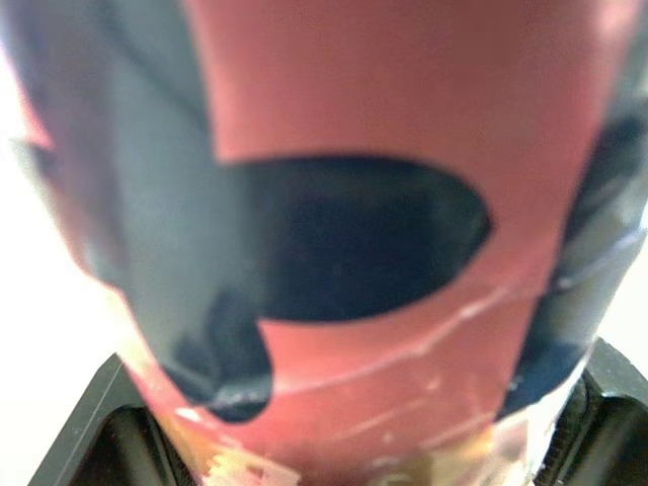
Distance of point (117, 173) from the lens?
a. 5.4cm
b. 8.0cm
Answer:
a.
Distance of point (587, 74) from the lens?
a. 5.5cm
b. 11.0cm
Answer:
a.
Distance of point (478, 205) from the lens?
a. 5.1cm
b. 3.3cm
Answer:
a.
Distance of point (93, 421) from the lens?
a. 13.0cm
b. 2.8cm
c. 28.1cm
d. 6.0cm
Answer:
d.
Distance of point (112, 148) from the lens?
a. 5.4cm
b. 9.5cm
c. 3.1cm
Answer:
a.
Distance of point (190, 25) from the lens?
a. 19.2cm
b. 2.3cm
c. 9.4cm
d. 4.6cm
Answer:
d.
